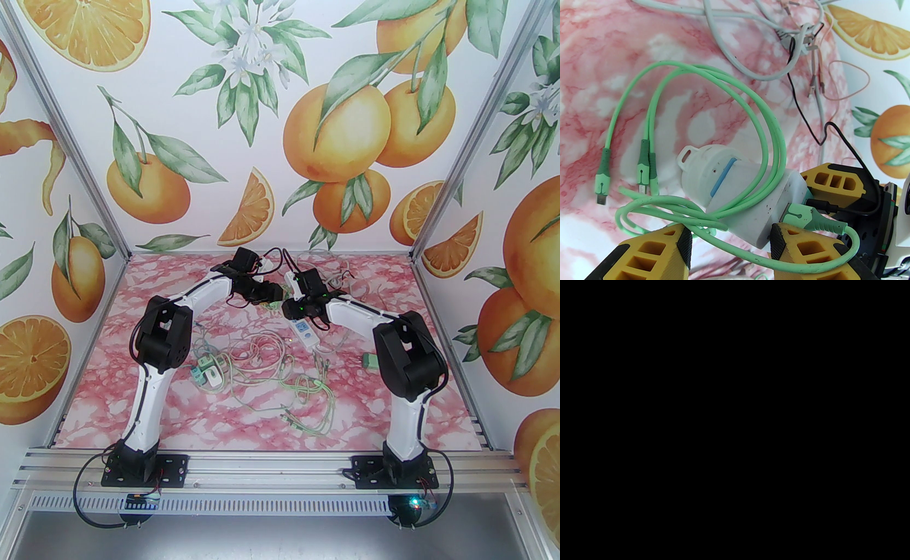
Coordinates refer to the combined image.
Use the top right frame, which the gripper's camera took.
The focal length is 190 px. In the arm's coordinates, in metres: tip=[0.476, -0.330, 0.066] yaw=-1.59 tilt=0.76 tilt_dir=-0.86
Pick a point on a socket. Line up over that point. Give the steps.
Socket: pixel (753, 222)
Going straight down, the gripper lands at: (720, 225)
Offset right in the image: about 0.014 m
Offset up in the image: about 0.002 m
Image right, in the arm's axes = (cos(yaw), sin(yaw)) = (cos(-1.59), sin(-1.59)) = (-0.019, -1.000)
Image up, in the arm's axes = (-sin(yaw), cos(yaw)) = (1.000, -0.019)
Move = offset right * image right + offset up * image up = 0.014 * (-0.019, -1.000) + 0.002 * (1.000, -0.019) = (0.002, -0.014) m
Target = tip + move = (0.476, -0.330) + (0.002, -0.014) = (0.478, -0.344) m
Distance to move = sqrt(0.002^2 + (-0.014)^2) = 0.014 m
Already lined up (within 0.02 m)? 0.014 < 0.02, so yes
